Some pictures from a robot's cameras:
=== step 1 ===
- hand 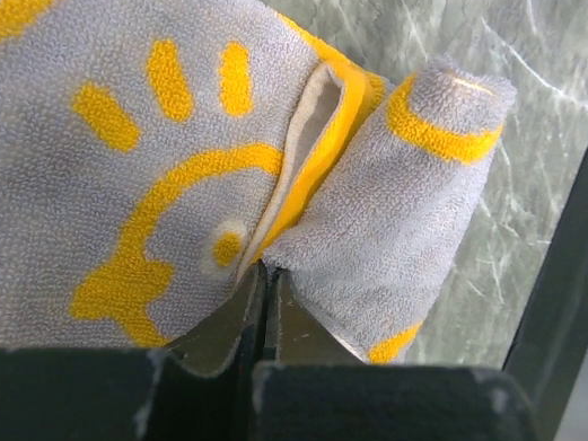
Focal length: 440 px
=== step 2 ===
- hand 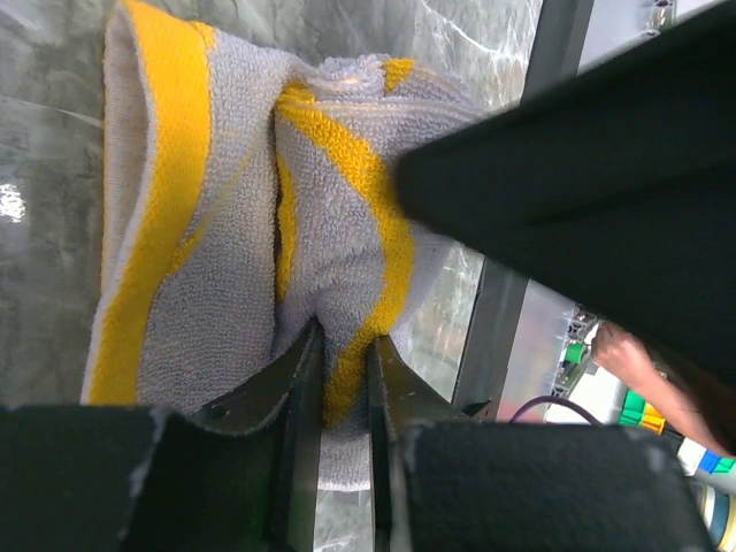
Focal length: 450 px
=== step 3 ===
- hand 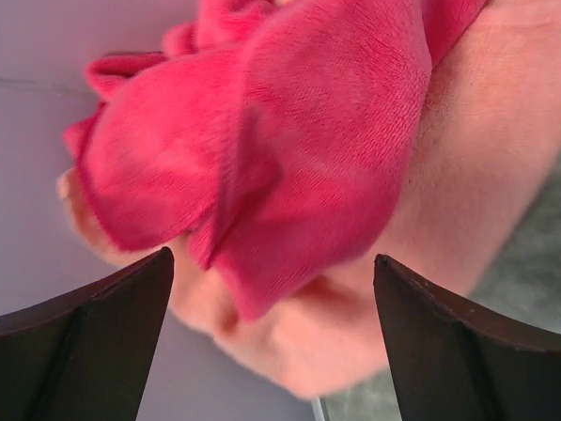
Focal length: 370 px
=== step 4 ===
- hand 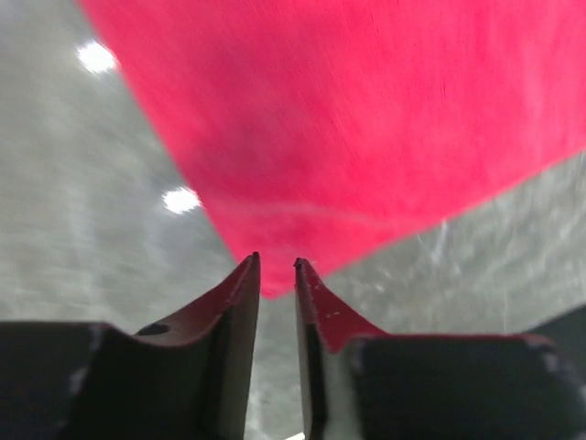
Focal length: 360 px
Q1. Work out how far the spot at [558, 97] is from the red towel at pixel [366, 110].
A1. 136 millimeters

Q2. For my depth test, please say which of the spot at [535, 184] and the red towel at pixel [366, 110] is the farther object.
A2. the spot at [535, 184]

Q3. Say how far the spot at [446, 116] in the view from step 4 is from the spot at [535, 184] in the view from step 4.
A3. 99 millimeters

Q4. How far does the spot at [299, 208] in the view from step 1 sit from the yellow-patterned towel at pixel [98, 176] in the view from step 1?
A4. 61 millimeters

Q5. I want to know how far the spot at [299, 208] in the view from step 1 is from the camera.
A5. 143 millimeters

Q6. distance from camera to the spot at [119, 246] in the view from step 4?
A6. 213 millimeters

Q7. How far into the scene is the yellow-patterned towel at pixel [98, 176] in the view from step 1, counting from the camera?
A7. 112 millimeters

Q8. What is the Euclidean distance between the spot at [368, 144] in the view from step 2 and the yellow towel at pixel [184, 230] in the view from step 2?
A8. 49 millimeters

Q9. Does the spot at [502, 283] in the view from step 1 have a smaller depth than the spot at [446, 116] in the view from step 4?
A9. no

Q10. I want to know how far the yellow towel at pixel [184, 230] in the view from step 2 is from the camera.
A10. 99 millimeters

